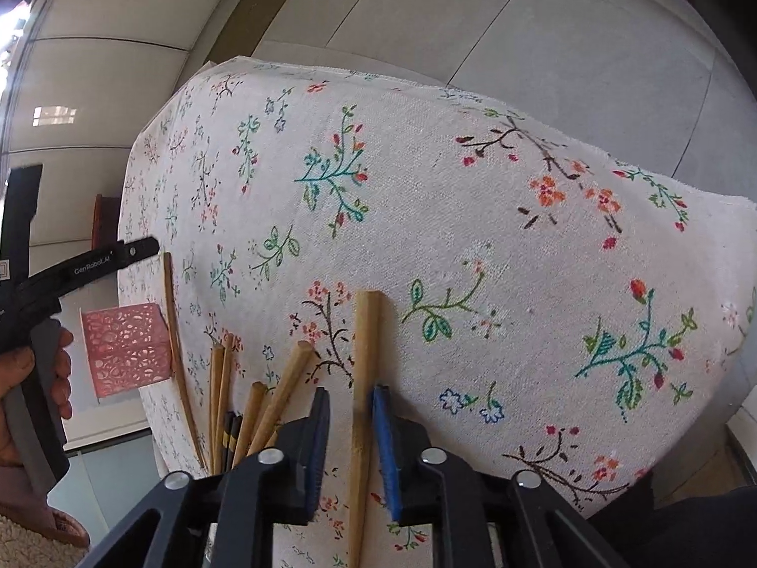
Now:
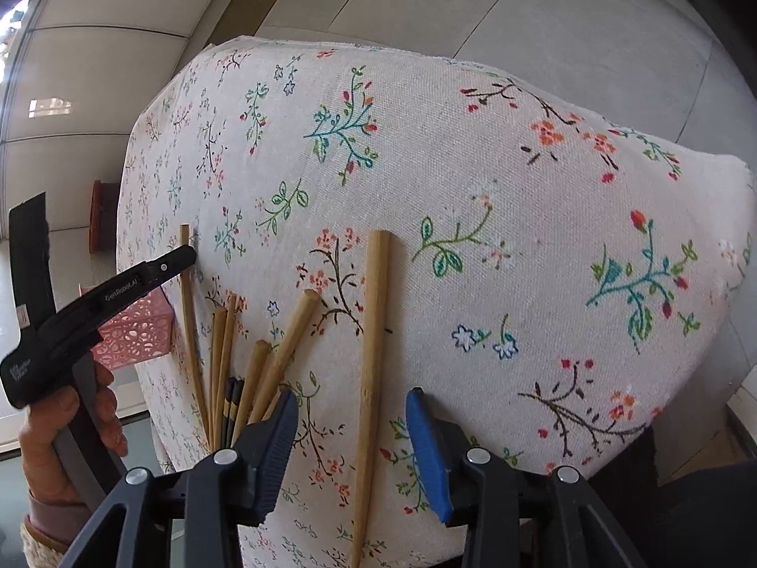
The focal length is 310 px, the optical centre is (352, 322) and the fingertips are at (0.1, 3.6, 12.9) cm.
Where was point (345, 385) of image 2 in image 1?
[338, 433]
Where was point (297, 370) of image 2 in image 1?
[293, 414]
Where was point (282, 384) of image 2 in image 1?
[279, 424]
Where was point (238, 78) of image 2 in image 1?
[230, 107]
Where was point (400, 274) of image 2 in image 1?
[390, 335]
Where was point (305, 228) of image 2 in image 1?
[296, 277]
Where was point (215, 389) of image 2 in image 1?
[214, 420]
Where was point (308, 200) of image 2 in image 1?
[299, 249]
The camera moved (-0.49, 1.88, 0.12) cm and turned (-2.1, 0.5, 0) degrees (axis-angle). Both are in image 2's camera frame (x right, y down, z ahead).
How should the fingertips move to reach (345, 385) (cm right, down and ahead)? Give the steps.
Same point in image 1: (338, 433)
Lens distortion: too large to triangulate
Depth by eye ≈ 14.3 cm
Right of the camera = (x - centre x) × depth / focal length = (345 - 352) × 14.3 / 310 = -0.3 cm
Down from the camera = (y - centre y) × depth / focal length = (385 - 322) × 14.3 / 310 = 2.9 cm
From the fingertips = (right, down, depth) - fingertips = (-0.3, 2.9, 14.3) - (0.1, 3.6, 12.9) = (-0.4, -0.7, 1.4) cm
Between the fingers? no
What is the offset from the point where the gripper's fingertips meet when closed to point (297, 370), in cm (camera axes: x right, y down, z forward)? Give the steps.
Same point in image 1: (293, 414)
Lens distortion: too large to triangulate
Depth by eye ≈ 16.5 cm
Right of the camera = (x - centre x) × depth / focal length = (297 - 352) × 16.5 / 310 = -2.9 cm
Down from the camera = (y - centre y) × depth / focal length = (370 - 322) × 16.5 / 310 = 2.6 cm
From the fingertips = (right, down, depth) - fingertips = (-2.9, 2.6, 16.5) - (0.1, 3.6, 12.9) = (-3.0, -1.0, 3.6) cm
Between the fingers? no
